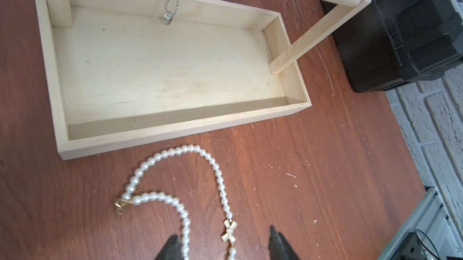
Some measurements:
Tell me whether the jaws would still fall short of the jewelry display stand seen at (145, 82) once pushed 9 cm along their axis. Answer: Yes
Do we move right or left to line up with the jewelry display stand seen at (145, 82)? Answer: Left
